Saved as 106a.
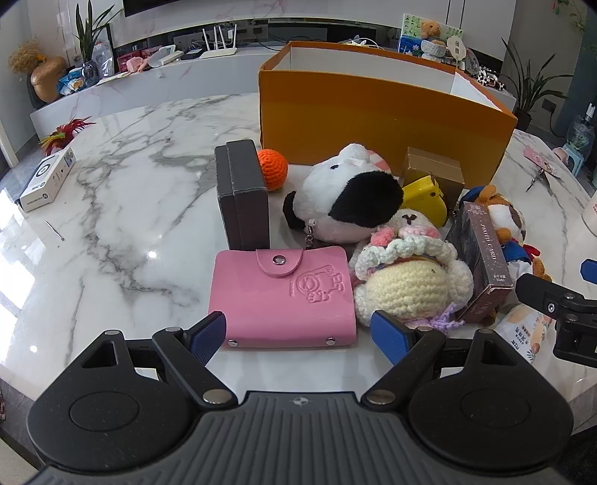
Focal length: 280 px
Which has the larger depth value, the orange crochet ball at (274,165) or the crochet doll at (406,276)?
The orange crochet ball
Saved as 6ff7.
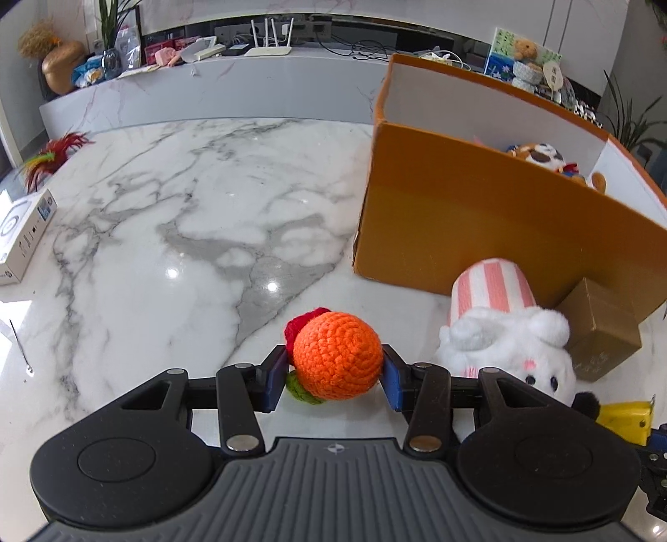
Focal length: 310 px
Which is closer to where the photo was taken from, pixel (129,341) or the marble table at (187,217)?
Pixel (129,341)
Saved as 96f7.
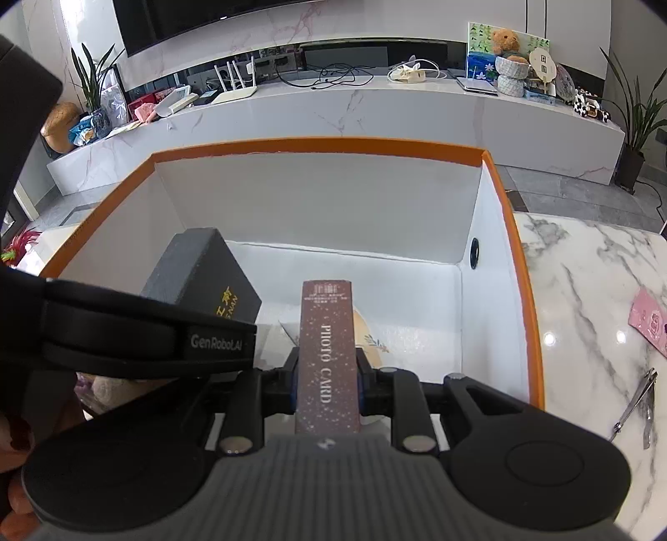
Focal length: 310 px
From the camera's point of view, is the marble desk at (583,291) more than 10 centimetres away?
Yes
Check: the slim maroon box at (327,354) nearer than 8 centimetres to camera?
No
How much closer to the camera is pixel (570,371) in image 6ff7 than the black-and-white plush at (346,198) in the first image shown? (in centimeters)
7.6 centimetres
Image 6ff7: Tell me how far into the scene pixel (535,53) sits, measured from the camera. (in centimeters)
~93.1 centimetres
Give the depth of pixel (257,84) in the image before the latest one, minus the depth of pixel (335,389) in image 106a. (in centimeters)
96.6 centimetres
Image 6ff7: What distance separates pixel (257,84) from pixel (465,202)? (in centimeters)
~133.5 centimetres
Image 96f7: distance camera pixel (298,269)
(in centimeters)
~28.4 centimetres
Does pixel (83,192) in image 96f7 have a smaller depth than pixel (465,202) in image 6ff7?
No
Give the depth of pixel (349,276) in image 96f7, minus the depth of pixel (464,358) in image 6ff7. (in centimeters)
14.1 centimetres
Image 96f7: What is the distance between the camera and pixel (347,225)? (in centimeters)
~26.4 centimetres
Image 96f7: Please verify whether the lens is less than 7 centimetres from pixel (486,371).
No
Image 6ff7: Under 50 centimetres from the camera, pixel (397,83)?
Yes
